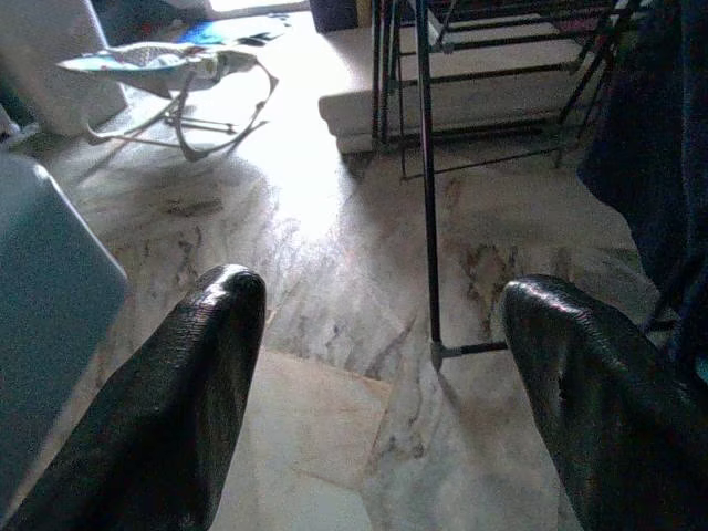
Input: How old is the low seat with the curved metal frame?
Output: Can't tell from the photo
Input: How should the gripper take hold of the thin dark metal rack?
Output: Grip one of its bars gently and avoid pulling sharply, so the rack doesn't tip over.
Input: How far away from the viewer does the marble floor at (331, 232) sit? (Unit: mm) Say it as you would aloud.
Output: one thousand one hundred fifty-four millimetres
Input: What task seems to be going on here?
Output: Unclear, possibly handling laundry
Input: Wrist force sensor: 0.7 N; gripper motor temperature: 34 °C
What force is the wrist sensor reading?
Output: The wrist force sensor reads 0.7 N.
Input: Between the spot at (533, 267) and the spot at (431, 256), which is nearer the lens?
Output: the spot at (431, 256)
